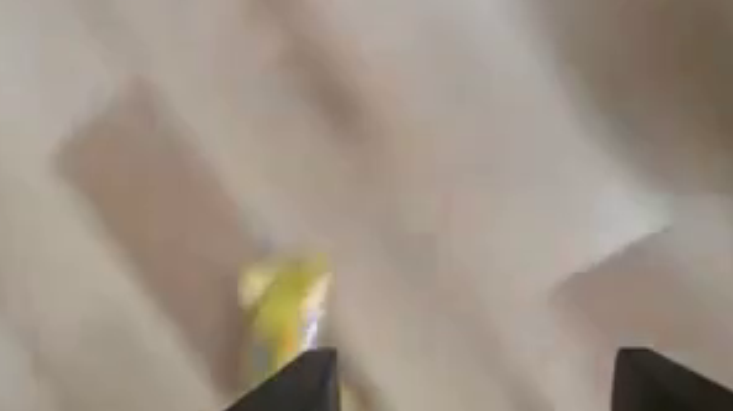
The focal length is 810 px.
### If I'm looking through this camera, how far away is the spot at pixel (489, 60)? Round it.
19 cm

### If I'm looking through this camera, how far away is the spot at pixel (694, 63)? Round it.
18 cm

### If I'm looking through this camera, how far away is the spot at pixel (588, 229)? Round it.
19 cm

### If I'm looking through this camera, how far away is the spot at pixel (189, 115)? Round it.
22 cm

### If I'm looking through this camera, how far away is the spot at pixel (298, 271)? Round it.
22 cm

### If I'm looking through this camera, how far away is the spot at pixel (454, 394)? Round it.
21 cm

